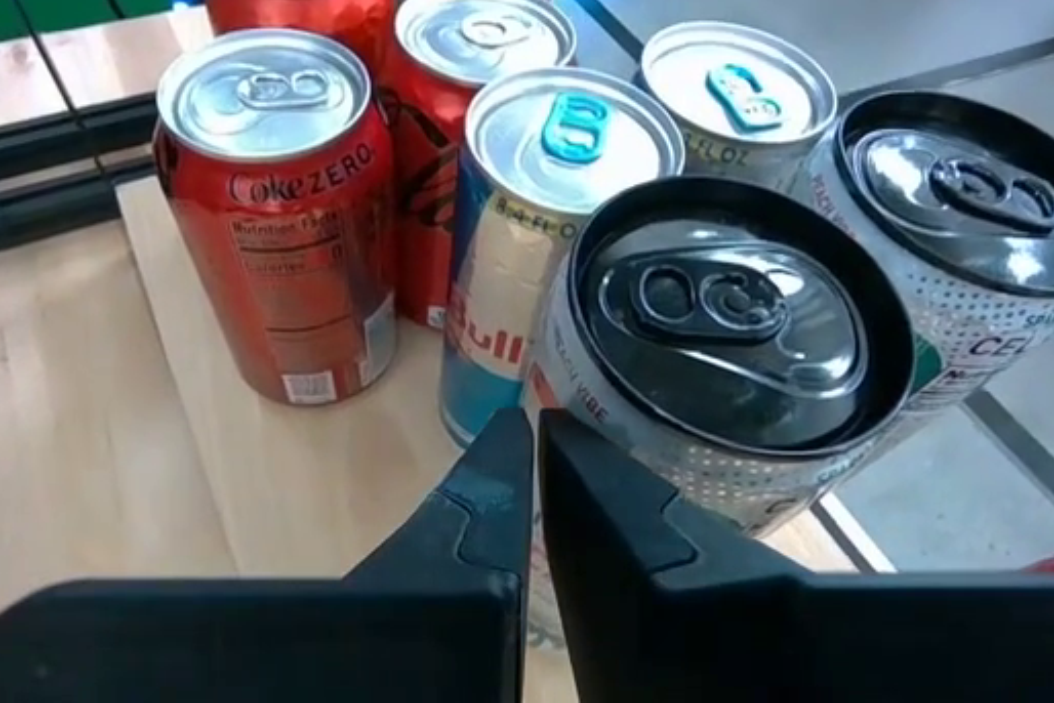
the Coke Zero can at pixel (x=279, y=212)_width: 58 mm.
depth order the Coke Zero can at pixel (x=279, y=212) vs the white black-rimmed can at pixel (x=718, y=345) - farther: The Coke Zero can.
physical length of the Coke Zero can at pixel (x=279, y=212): 125 mm.
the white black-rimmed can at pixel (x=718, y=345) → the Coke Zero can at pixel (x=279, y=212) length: 116 mm.
